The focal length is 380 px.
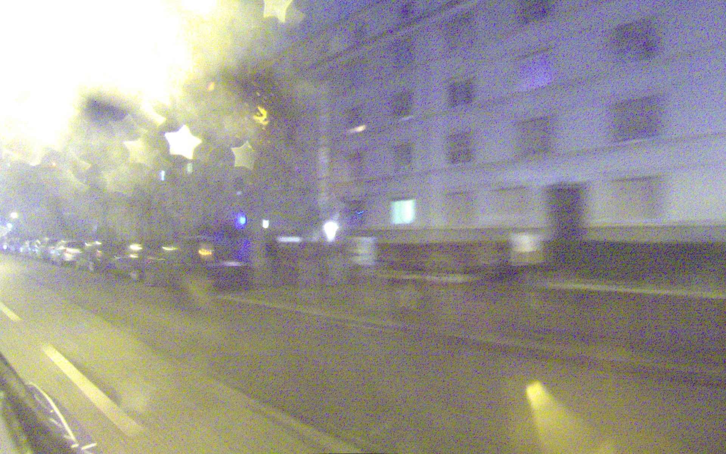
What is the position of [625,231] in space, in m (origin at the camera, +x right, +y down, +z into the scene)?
(10.46, 0.22, 14.70)

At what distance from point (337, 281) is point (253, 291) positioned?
3.59 m

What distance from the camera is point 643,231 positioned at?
1432cm

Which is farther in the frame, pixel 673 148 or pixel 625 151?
pixel 625 151

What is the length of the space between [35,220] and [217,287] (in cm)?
5680

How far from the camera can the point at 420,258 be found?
41.2 feet

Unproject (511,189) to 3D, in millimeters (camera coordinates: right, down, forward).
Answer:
(7239, -1647, 17701)

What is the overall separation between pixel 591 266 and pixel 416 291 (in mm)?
4435

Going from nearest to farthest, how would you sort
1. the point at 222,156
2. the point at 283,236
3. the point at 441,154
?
1. the point at 441,154
2. the point at 283,236
3. the point at 222,156

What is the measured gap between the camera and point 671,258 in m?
8.75

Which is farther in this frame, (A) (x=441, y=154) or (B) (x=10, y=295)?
(A) (x=441, y=154)

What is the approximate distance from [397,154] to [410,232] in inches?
185

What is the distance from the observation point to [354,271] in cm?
1575

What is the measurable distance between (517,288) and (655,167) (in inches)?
344

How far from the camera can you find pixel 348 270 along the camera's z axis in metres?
15.5

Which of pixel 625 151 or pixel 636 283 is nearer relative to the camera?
pixel 636 283

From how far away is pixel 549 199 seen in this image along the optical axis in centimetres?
1680

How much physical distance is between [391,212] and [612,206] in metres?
11.1

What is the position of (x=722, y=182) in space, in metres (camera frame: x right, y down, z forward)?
(12.53, -1.43, 12.97)

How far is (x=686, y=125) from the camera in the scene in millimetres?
13654

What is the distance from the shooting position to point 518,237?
15036 millimetres

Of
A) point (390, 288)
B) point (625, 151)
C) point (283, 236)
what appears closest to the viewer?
point (390, 288)

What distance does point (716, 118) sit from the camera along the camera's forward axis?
13142mm
